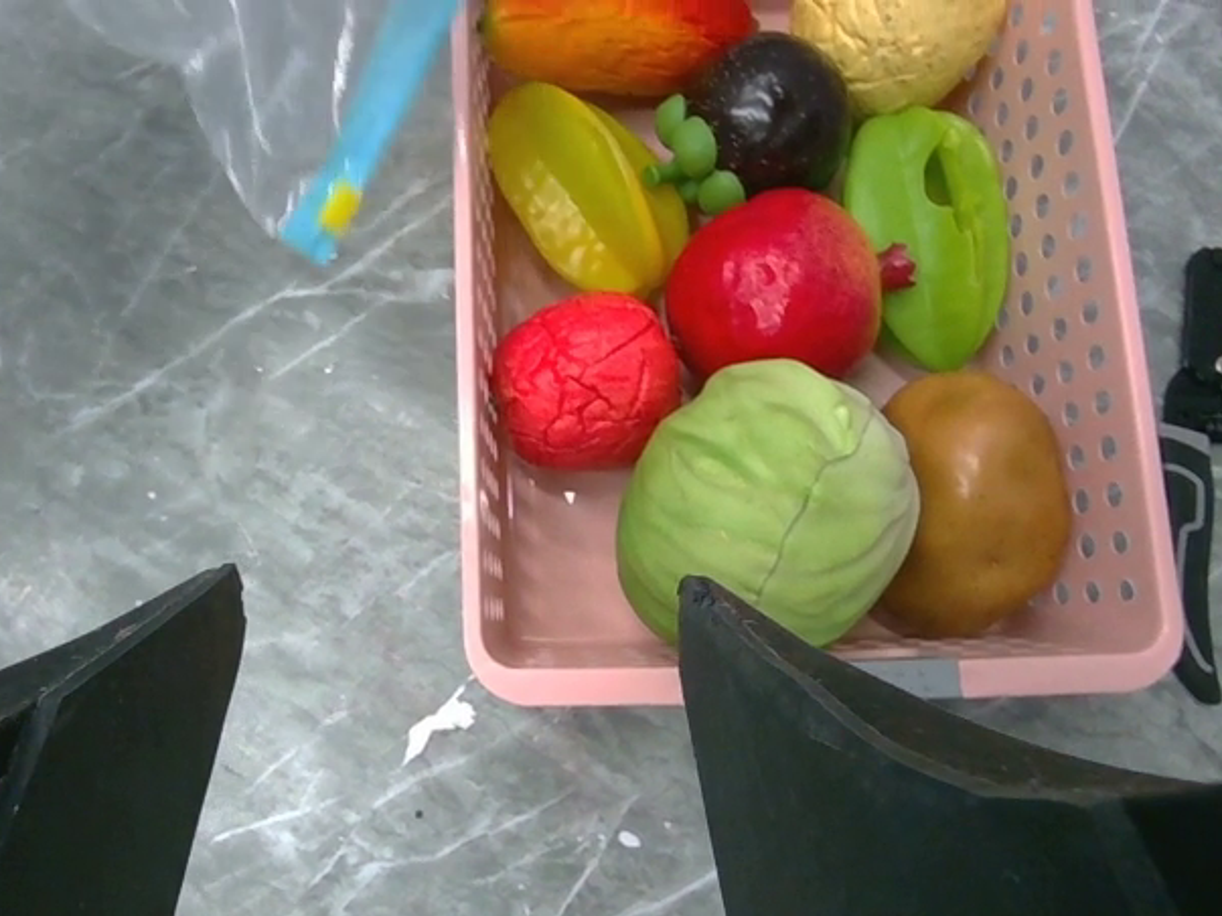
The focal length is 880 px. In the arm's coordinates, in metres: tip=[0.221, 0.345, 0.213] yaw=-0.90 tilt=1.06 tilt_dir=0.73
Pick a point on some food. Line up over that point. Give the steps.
Food: pixel (773, 497)
Where the gripper would land: (525, 626)
Offset right in the image ≈ 0.075 m
Offset up in the image ≈ 0.033 m
Image right, in the arm's axes = (cos(yaw), sin(yaw)) = (cos(-0.90), sin(-0.90)) = (0.622, -0.783)
Image up, in the arm's axes = (-sin(yaw), cos(yaw)) = (0.783, 0.622)
Move = offset right × image right + offset up × image up = 0.075 × (0.622, -0.783) + 0.033 × (0.783, 0.622) = (0.072, -0.038) m
Target = tip + move = (0.221, 0.345) + (0.072, -0.038) = (0.293, 0.307) m
Length of the move = √(0.072² + (-0.038)²) = 0.081 m
Lined up already (within 0.02 m)? 0.081 ≥ 0.02, so no
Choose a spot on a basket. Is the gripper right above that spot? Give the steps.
Basket: pixel (1107, 627)
Where the gripper would land: (525, 626)
Offset right in the image ≈ 0.186 m
Offset up in the image ≈ -0.001 m
Image right, in the arm's axes = (cos(yaw), sin(yaw)) = (cos(-0.90), sin(-0.90)) = (0.622, -0.783)
Image up, in the arm's axes = (-sin(yaw), cos(yaw)) = (0.783, 0.622)
Move = offset right × image right + offset up × image up = 0.186 × (0.622, -0.783) + (-0.001) × (0.783, 0.622) = (0.115, -0.146) m
Target = tip + move = (0.221, 0.345) + (0.115, -0.146) = (0.336, 0.199) m
Length of the move = √(0.115² + (-0.146)²) = 0.186 m
Lined up (within 0.02 m)? 0.186 ≥ 0.02, so no
